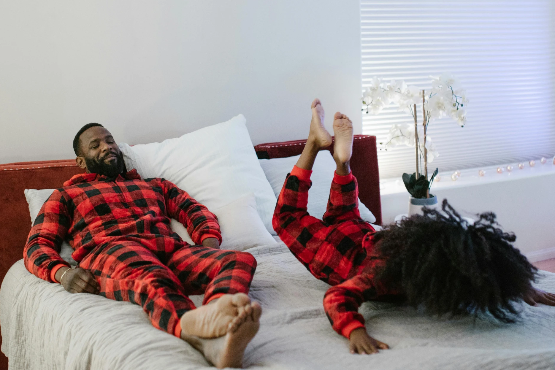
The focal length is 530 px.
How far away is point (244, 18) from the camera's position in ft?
8.75

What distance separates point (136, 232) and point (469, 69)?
8.50 ft

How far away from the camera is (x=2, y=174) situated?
211 cm

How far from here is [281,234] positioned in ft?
5.48

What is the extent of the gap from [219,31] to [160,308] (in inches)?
66.4

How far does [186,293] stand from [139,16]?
56.3 inches

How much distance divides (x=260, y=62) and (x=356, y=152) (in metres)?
0.68

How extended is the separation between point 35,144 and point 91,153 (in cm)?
49

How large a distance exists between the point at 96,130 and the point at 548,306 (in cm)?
163

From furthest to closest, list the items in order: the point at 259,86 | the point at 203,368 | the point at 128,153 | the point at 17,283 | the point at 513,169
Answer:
the point at 513,169 > the point at 259,86 > the point at 128,153 > the point at 17,283 > the point at 203,368

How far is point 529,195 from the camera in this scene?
3223 millimetres

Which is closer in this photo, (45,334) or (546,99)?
(45,334)

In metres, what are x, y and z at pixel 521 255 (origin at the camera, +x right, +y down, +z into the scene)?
(0.59, 0.17, 1.27)

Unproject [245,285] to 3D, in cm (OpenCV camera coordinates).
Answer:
(-8, 27, 140)

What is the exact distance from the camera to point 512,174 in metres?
3.29

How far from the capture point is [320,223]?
1657mm

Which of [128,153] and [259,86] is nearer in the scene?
[128,153]

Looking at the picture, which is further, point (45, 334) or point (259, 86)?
point (259, 86)

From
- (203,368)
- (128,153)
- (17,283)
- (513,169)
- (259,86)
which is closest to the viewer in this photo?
(203,368)

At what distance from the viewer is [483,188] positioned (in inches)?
122

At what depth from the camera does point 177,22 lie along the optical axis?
252 cm

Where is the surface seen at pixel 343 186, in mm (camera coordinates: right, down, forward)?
(206, 6, 1646)

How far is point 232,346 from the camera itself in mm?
1052
